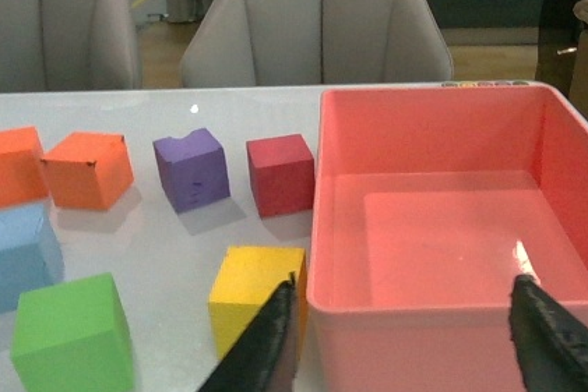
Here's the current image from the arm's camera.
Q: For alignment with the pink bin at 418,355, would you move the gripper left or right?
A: Right.
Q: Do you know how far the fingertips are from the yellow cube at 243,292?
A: 11.8 inches.
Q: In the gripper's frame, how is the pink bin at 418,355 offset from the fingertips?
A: Right 1.6 inches, down 7.6 inches and forward 6.1 inches.
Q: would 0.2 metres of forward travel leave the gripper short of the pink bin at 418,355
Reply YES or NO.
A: NO.
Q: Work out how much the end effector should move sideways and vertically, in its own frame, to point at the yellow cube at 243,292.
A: Left 2.8 inches and down 7.8 inches.
